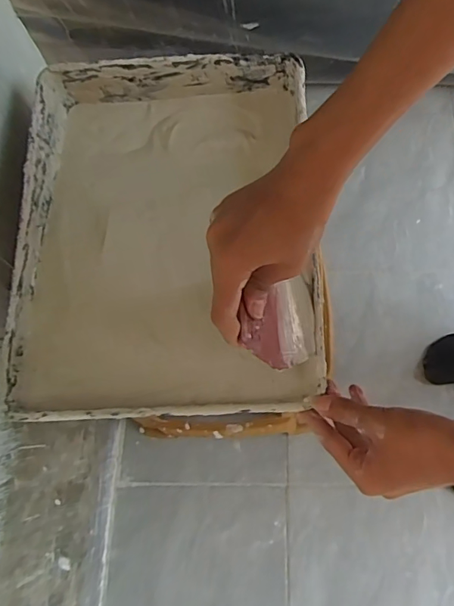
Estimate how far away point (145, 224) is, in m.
0.42
